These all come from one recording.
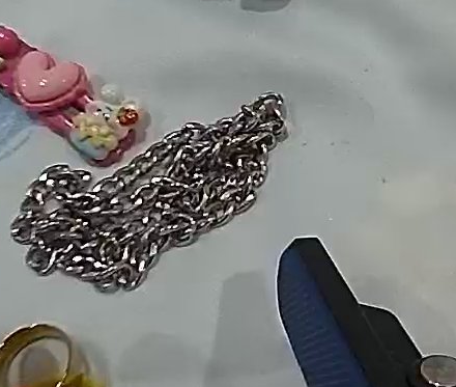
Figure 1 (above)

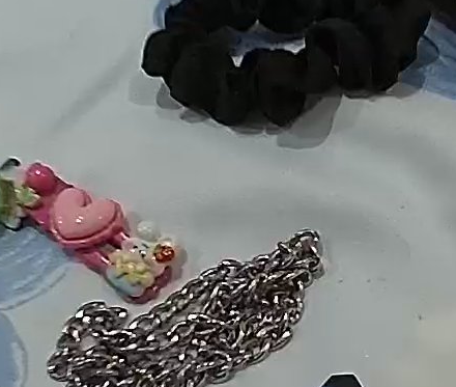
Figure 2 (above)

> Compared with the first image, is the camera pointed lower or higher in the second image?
higher
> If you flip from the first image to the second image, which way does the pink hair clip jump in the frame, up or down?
down
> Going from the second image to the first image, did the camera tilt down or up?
down
